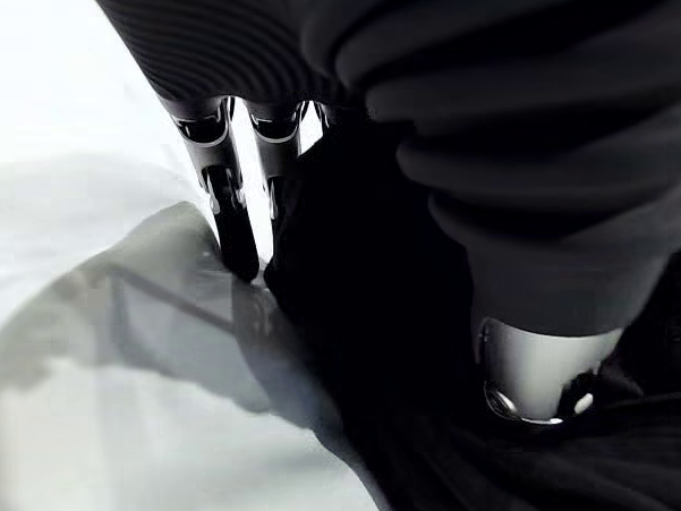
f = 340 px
### Find the distance between point (x=146, y=345) and the camera. Use m. Reply in plain English.
Roughly 0.081 meters from the viewpoint.

### Which of point (x=548, y=194) and point (x=81, y=402) is at the greater distance from the camera? Reply in plain English.
Point (x=81, y=402) sits farther back.

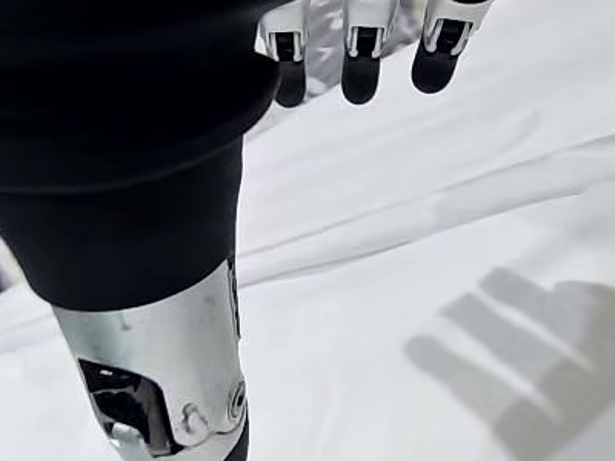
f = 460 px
### Find the distance between point (x=435, y=33) and the camera. Use m. Reply in plain English.
Roughly 0.141 meters from the viewpoint.

